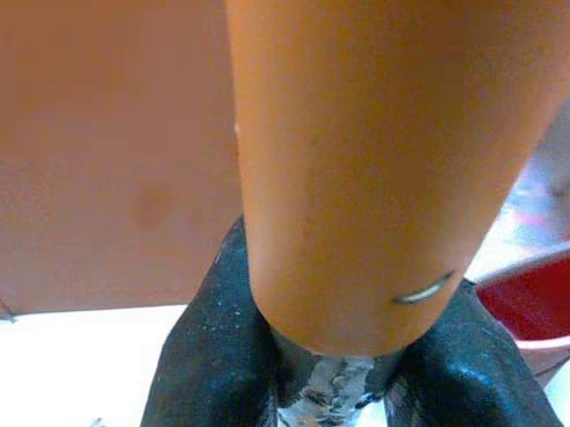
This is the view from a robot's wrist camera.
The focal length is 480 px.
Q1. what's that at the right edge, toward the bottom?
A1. It's a container-like thing with a red inside and a pale rim, only partly in view.

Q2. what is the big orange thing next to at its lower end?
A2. Its lower end is next to the dark gripper fingers, between them.

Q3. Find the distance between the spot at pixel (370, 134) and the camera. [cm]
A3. 4.6 centimeters.

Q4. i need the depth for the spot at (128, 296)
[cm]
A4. 91.0 centimeters.

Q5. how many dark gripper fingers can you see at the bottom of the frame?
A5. There are two dark gripper fingers.

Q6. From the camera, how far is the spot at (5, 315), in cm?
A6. 92.9 centimeters.

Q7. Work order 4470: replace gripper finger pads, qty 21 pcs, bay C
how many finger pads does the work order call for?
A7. 21 pcs

